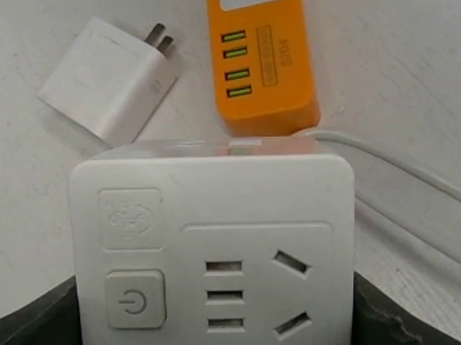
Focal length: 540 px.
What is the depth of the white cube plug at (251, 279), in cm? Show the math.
Real size ~ 5.7 cm
Opposite edges: (77, 281), (352, 278)
Size in the image = sqrt((352 - 77)**2 + (281 - 278)**2) = 275 px
Distance = focal length * real size / size in the image = 540 * 5.7 / 275 = 11.2 cm
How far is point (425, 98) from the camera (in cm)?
27.4
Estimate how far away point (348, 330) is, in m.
0.115
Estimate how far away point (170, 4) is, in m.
0.324
